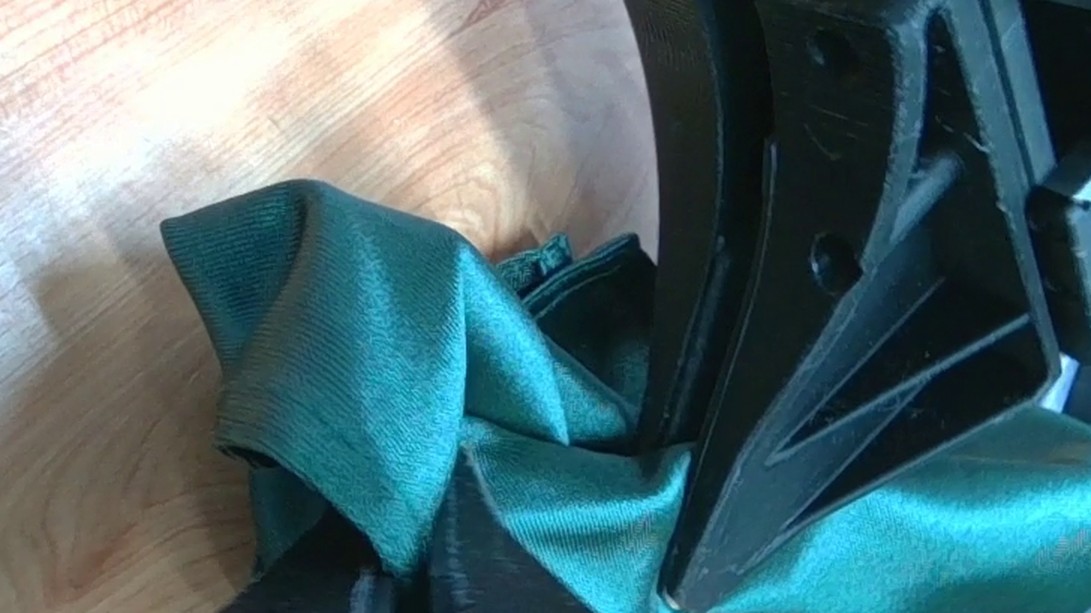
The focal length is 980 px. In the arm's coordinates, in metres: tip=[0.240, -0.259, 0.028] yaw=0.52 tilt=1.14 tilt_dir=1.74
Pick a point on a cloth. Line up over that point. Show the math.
Cloth: pixel (409, 354)
Spot straight below the gripper: (340, 476)
Offset right in the picture ≈ -0.019 m (as if seen from straight overhead; perspective puts the point's pixel right of the landing spot)
Offset up in the picture ≈ 0.015 m
Picture right, in the arm's axes = (cos(yaw), sin(yaw)) = (cos(0.52), sin(0.52)) = (0.868, 0.497)
Picture up, in the arm's axes = (-sin(yaw), cos(yaw)) = (-0.497, 0.868)
Move = offset right × picture right + offset up × picture up = -0.019 × (0.868, 0.497) + 0.015 × (-0.497, 0.868) = (-0.024, 0.004) m
Target = tip + move = (0.240, -0.259) + (-0.024, 0.004) = (0.216, -0.255) m
Length of the move = √((-0.024)² + 0.004²) = 0.024 m
Lined up to begin with (within 0.02 m)? 0.024 ≥ 0.02, so no
